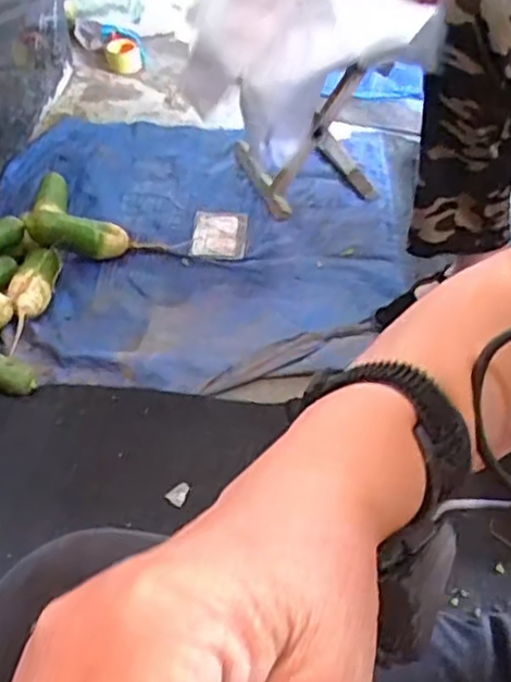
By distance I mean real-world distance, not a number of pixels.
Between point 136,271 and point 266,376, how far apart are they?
314 millimetres

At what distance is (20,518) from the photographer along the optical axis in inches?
36.20

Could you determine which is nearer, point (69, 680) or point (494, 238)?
point (69, 680)

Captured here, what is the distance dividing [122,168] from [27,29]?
0.368 meters

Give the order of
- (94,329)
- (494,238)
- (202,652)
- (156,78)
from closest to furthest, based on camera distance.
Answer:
(202,652) → (494,238) → (94,329) → (156,78)

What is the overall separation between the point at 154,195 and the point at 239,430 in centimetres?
56.8

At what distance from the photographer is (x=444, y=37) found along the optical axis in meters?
0.818

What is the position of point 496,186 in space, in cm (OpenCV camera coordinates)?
(32.0, -20.3, 96.9)

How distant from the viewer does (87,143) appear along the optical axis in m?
1.452

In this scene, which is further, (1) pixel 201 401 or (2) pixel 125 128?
(2) pixel 125 128

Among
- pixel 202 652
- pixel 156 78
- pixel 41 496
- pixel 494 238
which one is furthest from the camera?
pixel 156 78

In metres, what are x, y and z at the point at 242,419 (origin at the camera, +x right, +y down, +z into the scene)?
(-0.018, 0.114, 1.023)

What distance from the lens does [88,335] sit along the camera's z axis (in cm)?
115.1

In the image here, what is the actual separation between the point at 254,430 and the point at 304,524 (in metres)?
0.857

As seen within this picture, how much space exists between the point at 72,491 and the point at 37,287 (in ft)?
1.160

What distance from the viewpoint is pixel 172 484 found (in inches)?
37.89

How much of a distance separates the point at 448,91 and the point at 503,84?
6.2 cm

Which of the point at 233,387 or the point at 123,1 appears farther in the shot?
the point at 123,1

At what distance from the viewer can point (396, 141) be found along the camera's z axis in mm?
1510

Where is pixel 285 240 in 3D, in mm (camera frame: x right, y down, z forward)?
(54, -177, 1312)

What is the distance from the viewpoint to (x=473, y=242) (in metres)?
1.030

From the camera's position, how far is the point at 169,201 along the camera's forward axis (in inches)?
54.18

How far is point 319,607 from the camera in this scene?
14.6cm
